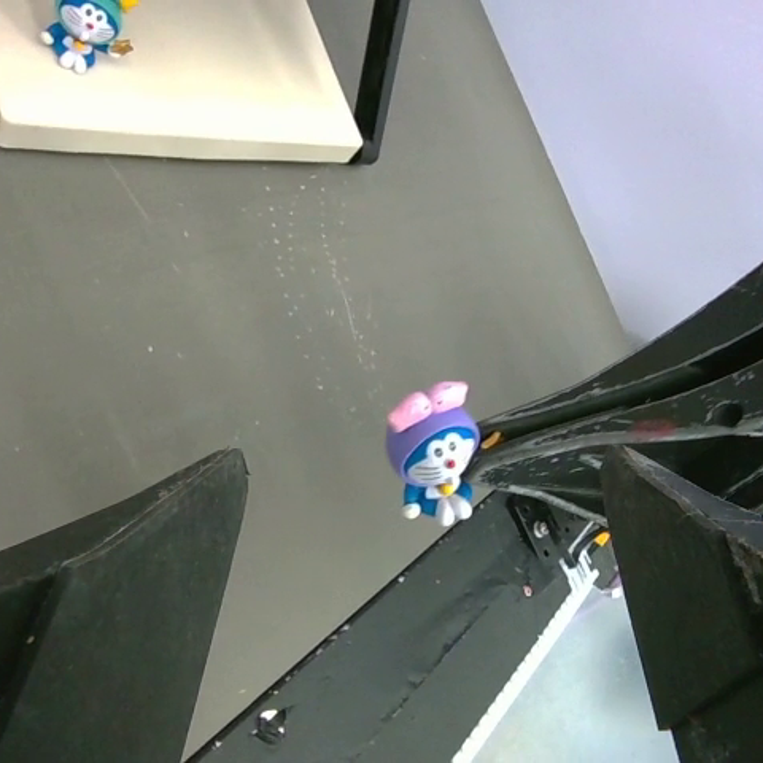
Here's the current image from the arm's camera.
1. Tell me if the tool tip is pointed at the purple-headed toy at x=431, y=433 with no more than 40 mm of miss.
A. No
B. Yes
B
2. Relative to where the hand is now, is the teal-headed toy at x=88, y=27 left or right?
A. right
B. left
B
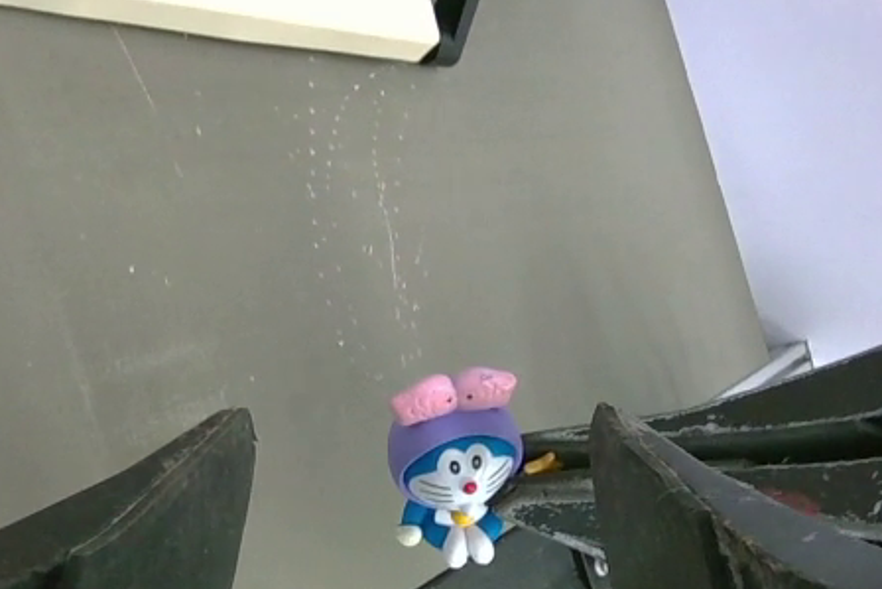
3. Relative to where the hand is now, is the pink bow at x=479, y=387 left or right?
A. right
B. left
A
